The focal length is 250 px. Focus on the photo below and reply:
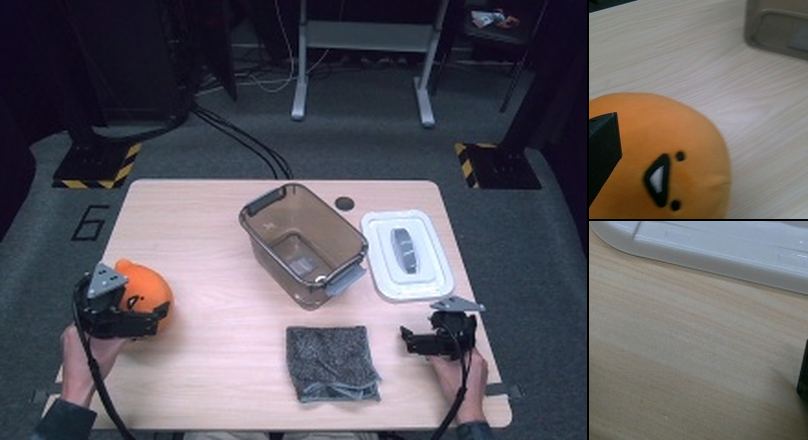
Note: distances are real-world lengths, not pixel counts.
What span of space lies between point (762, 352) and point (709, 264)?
48mm

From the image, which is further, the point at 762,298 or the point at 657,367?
the point at 762,298

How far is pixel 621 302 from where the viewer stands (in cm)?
11.2

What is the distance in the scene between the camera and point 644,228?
12.3cm

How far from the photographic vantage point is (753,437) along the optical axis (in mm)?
95

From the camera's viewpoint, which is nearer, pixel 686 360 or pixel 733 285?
pixel 686 360

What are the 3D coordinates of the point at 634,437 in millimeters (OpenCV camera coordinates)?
(-22, 38, 87)

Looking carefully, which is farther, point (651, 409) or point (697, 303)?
point (697, 303)

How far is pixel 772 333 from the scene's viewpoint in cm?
11.6

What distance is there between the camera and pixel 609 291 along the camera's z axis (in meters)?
0.113

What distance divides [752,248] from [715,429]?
0.085m

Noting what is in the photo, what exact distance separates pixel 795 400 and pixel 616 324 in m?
0.078

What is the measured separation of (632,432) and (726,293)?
0.240 ft

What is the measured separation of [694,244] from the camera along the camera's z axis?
0.402 ft

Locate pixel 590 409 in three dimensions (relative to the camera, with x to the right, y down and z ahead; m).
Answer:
(-0.040, 0.029, 0.089)

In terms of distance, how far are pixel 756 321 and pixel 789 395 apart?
0.108 feet

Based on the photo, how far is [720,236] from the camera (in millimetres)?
129

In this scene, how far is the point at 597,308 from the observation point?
4.26 inches

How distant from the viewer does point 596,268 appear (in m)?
0.118

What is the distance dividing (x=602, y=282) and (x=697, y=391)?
6.7 centimetres

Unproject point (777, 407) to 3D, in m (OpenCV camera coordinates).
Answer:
(0.029, 0.029, 0.101)
